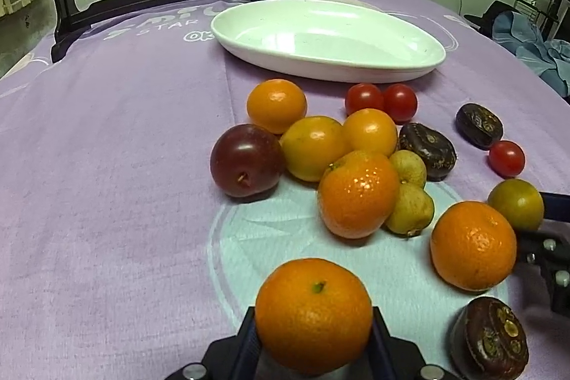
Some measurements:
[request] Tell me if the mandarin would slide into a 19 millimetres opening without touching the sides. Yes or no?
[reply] No.
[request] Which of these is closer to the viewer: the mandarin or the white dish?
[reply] mandarin
